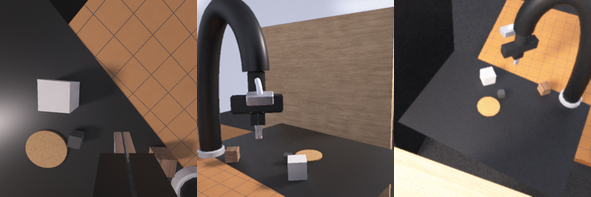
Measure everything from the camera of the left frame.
- Is the coaster at (x=46, y=149) nearer the camera than the cube at (x=165, y=160) is?
= No.
- Work out how far the spot at pixel (x=51, y=119) is from the camera's viewpoint. Answer in inches.
= 9.3
- Estimate the real-world distance between the block at (x=75, y=139) and the coaster at (x=46, y=149). Answer in inches.
= 3.2
- I'd like the distance from the camera to the block at (x=75, y=139). Answer in inches.
= 8.3
